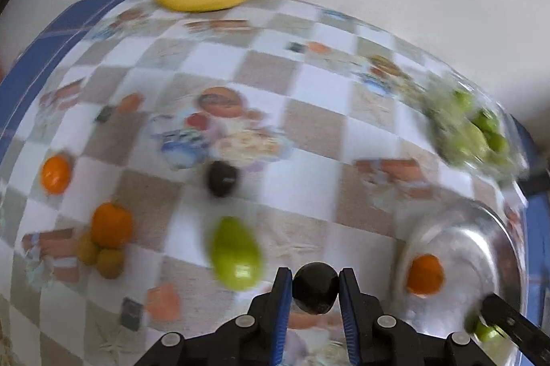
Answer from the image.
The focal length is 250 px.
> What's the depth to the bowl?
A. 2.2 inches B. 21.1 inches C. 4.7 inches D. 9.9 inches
D. 9.9 inches
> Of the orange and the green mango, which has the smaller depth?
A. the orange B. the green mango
B. the green mango
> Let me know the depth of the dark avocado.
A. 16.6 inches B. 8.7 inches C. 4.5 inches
C. 4.5 inches
